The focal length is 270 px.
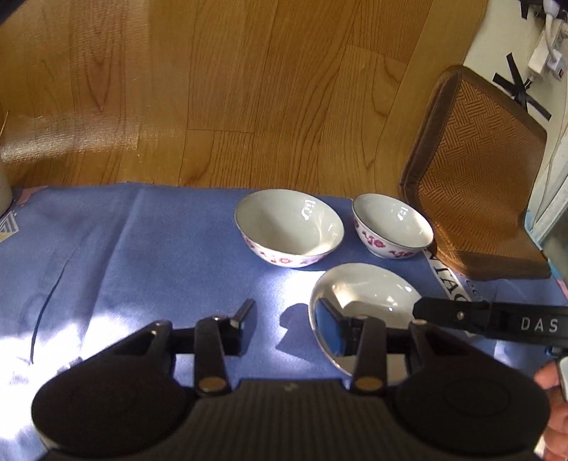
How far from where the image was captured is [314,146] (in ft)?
1.12

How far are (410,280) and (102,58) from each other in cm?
44.2

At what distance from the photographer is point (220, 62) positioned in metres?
0.25

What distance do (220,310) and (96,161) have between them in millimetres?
276

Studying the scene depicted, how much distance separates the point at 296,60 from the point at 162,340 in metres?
0.31

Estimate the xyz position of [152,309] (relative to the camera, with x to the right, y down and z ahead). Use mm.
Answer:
(-103, 49, 174)

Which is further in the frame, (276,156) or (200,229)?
(276,156)

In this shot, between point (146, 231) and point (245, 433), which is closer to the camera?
point (245, 433)

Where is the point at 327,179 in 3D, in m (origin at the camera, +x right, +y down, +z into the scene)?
(0.050, -0.086, 0.346)

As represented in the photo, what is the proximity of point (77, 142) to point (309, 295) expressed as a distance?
364 mm

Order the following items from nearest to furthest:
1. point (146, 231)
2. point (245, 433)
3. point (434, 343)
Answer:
point (245, 433) < point (434, 343) < point (146, 231)

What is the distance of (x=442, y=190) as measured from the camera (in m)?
0.36

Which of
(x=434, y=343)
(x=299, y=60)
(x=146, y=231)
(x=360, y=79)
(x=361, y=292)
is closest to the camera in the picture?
(x=434, y=343)

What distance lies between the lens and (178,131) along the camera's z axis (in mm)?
297

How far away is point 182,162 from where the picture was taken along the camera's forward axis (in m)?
0.30

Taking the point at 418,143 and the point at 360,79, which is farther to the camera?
the point at 418,143

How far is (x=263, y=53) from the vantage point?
247 millimetres

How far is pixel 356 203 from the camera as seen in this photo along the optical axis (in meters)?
0.27

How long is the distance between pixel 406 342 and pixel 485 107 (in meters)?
0.40

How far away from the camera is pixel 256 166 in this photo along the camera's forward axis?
32.4 cm

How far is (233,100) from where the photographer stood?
0.935 ft

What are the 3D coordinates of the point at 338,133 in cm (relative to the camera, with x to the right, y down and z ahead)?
(6.5, -15.0, 33.5)

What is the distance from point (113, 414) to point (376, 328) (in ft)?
0.29
